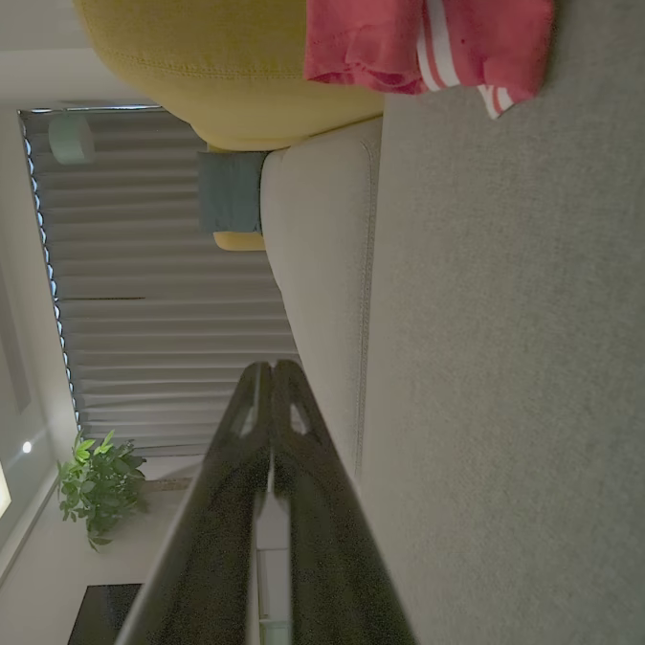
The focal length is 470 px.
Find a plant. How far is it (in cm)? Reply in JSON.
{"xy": [100, 480], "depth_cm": 341.1}
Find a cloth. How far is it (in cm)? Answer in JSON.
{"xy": [406, 40], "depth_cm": 17.6}
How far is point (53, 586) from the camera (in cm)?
295.9
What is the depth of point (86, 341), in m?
3.968
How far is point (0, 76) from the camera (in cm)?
212.1
